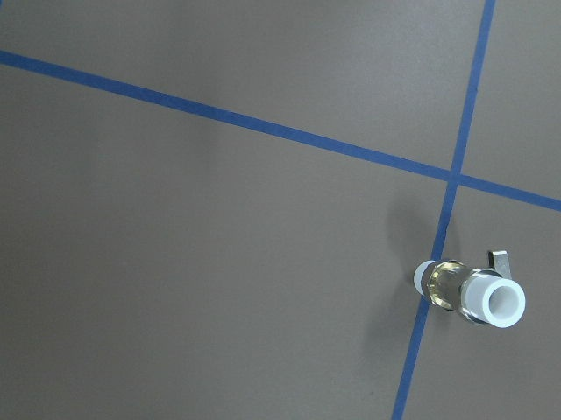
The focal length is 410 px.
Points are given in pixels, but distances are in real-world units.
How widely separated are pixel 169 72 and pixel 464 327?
0.34 meters

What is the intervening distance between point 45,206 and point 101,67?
119 mm

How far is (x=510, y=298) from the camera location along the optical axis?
11.10 inches

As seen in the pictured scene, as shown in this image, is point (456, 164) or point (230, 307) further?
point (456, 164)

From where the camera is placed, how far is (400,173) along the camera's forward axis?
0.36 metres

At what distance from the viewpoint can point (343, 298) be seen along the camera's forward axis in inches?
14.01

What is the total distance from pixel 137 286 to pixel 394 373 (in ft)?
0.78

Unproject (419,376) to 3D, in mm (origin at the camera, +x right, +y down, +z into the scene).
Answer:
(126, 150, 368)

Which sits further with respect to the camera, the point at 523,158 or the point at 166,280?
the point at 523,158

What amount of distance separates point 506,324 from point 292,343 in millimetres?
166

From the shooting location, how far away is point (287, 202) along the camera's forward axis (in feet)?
1.14

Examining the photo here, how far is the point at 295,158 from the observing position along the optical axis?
0.35 meters

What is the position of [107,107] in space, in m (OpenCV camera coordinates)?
(-0.138, -0.084, 0.325)

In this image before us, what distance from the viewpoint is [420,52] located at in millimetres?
360

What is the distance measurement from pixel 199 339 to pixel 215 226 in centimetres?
9.5

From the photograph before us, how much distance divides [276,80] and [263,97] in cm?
1.9

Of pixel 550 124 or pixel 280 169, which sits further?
pixel 550 124

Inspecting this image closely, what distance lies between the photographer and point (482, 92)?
36.9 centimetres

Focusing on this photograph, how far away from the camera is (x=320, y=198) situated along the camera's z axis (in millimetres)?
351

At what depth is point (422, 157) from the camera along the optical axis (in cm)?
36.3

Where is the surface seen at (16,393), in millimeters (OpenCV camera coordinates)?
(-210, 144, 321)
